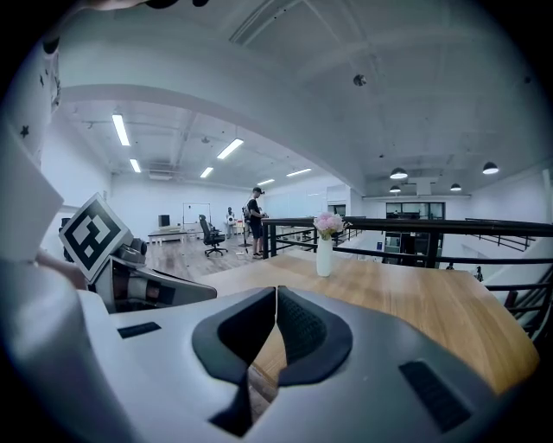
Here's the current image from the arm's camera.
Prompt: Is it point column 356, row 201 or point column 362, row 155 that's farther from the camera? Reply in plain English.
Response: Point column 356, row 201 lies farther out.

Prompt: Which one's further back, the vase at pixel column 325, row 246 or point column 289, row 290? Reply in plain English.
Response: That would be the vase at pixel column 325, row 246.

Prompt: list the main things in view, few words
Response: gripper, wooden table, vase with flowers, black railing, office chair, person, ceiling lights

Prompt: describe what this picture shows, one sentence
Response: A fisheye view past a gripper's jaws shows a wooden table with flowers on it, with a black railing and a bright open room with a person standing in the background.

Prompt: What distance separates point column 356, row 145 from the camera in feet? Reply in plain English.
Response: That's 10.5 ft.

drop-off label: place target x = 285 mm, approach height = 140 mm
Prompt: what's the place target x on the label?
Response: 285 mm

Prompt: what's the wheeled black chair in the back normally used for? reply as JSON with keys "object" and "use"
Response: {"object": "office chair", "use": "sitting at a desk"}

